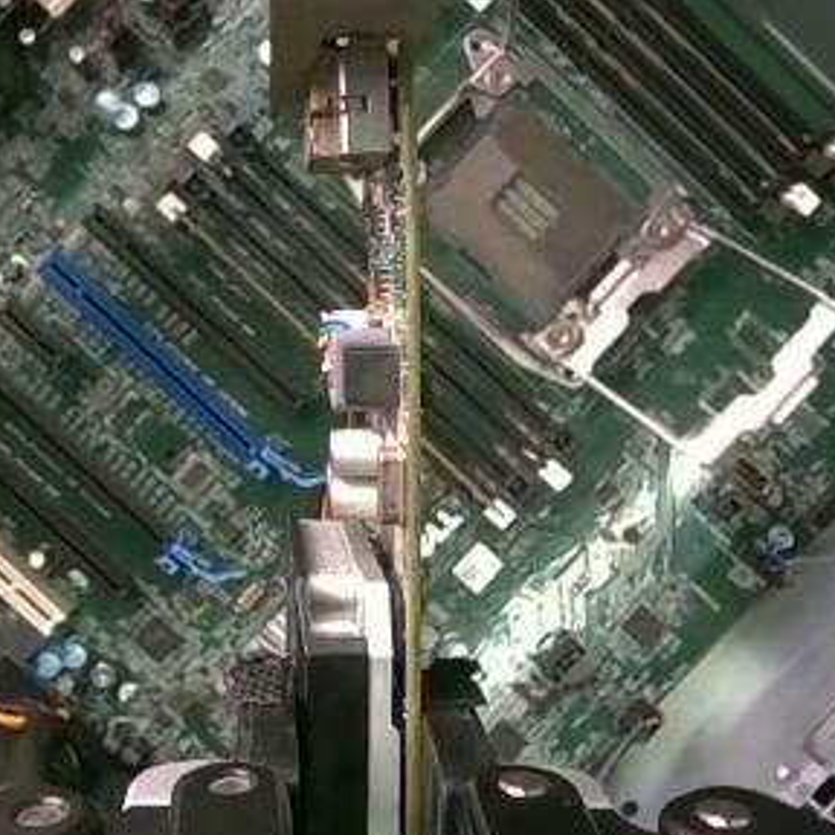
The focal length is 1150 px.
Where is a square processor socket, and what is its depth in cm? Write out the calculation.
Location: (514, 201)
Opposite edges: (463, 150), (596, 272)
Span in the image = sqrt((596 - 463)^2 + (272 - 150)^2) = 180 px
Actual span: about 5.7 cm
Depth = focal length * actual span / span in the image = 1150 * 5.7 / 180 = 36.4 cm
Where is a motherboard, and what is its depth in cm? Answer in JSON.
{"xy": [56, 416], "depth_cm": 36.6}
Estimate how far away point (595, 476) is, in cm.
36.9
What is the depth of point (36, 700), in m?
0.35
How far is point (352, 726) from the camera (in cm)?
13.8
